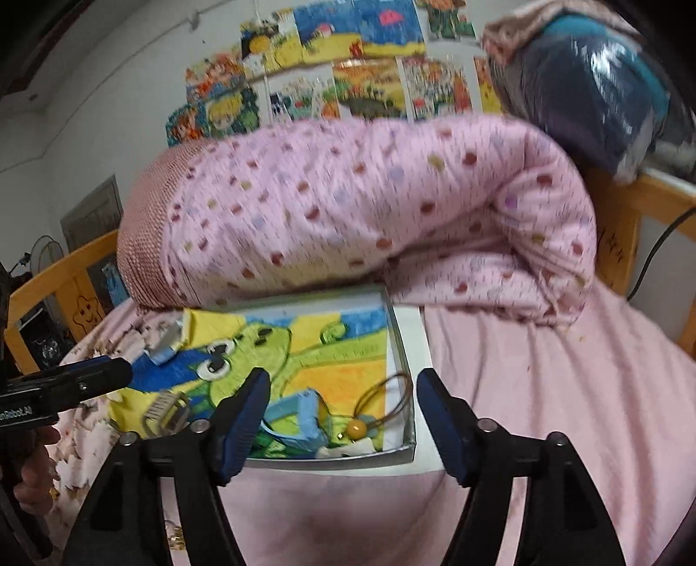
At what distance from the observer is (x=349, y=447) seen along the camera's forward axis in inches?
6.78

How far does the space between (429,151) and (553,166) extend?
0.508 ft

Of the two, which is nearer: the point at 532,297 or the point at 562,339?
the point at 562,339

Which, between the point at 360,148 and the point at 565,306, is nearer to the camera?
the point at 565,306

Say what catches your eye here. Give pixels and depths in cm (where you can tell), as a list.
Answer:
- hair tie (378, 402)
- blue watch (304, 415): 20.3 cm
- silver band (162, 412)

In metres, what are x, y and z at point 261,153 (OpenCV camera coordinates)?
(-0.140, -0.256, 0.393)

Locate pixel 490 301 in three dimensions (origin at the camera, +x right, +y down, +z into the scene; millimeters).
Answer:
(188, -2, 304)

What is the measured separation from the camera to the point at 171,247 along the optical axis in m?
0.388

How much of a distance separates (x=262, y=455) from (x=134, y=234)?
0.512 meters

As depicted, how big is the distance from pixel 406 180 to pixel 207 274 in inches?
12.31

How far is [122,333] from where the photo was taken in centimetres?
41.8

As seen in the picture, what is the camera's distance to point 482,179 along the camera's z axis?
24.9cm

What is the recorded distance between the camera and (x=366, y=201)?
28.6 centimetres

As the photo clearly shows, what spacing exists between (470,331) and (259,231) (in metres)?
0.301

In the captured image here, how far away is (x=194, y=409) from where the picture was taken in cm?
26.6

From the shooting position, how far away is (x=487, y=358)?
0.838 ft

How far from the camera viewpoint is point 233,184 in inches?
15.18

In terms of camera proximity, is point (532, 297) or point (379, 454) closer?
point (379, 454)
